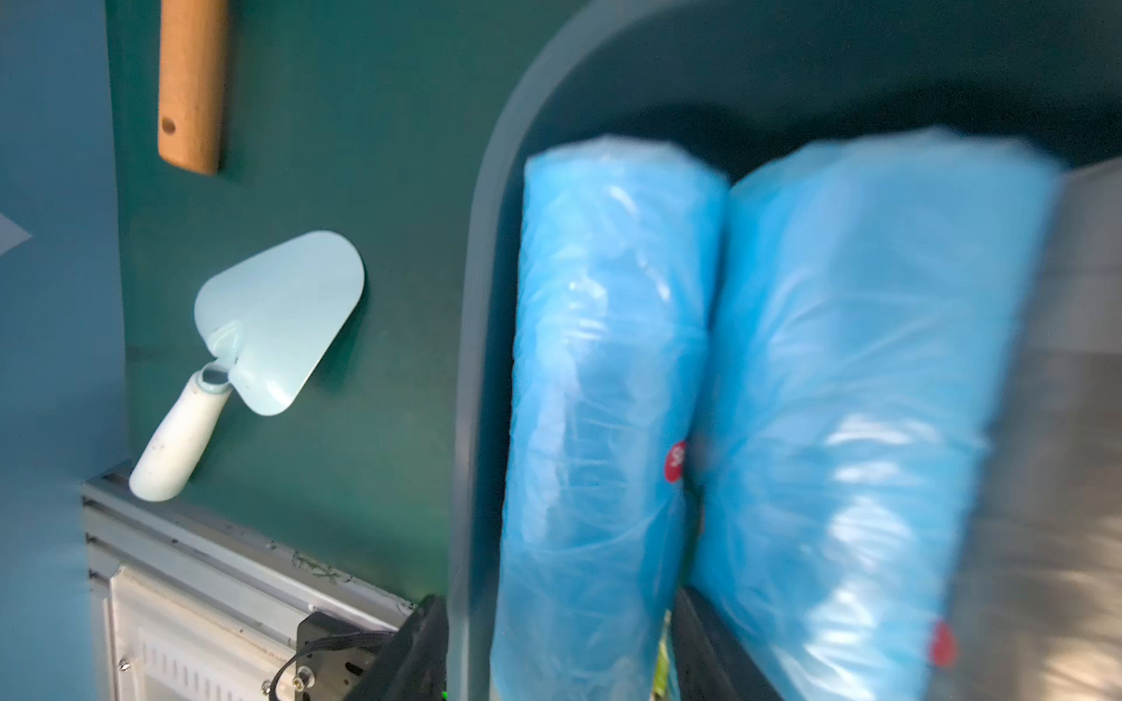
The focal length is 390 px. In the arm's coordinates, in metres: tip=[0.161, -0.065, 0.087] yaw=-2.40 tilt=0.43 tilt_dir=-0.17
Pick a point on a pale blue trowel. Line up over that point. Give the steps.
Pale blue trowel: pixel (274, 308)
Spot straight below the gripper: (552, 596)
Gap right in the image ≈ -0.162 m
Gap up in the image ≈ 0.069 m
Image right, in the arm's axes = (cos(yaw), sin(yaw)) = (cos(-2.40), sin(-2.40)) = (-0.737, -0.675)
Image up, in the arm's axes = (-sin(yaw), cos(yaw)) = (0.675, -0.737)
Move = gap right × image right + gap up × image up = -0.162 × (-0.737, -0.675) + 0.069 × (0.675, -0.737) = (0.166, 0.058) m
New position = tip + move = (0.161, -0.065) + (0.166, 0.058) = (0.327, -0.007) m
Length of the move = √(0.166² + 0.058²) = 0.176 m
Already lined up (within 0.02 m)? 0.176 ≥ 0.02, so no
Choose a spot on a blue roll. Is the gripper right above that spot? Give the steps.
Blue roll: pixel (625, 205)
Spot straight below the gripper: (552, 596)
Gap right in the image ≈ 0.016 m
Gap up in the image ≈ 0.084 m
Image right, in the arm's axes = (cos(yaw), sin(yaw)) = (cos(-2.40), sin(-2.40)) = (-0.737, -0.675)
Image up, in the arm's axes = (-sin(yaw), cos(yaw)) = (0.675, -0.737)
Move = gap right × image right + gap up × image up = 0.016 × (-0.737, -0.675) + 0.084 × (0.675, -0.737) = (0.045, -0.073) m
New position = tip + move = (0.161, -0.065) + (0.045, -0.073) = (0.206, -0.138) m
Length of the move = √(0.045² + (-0.073)²) = 0.086 m
Lined up (within 0.02 m)? 0.086 ≥ 0.02, so no
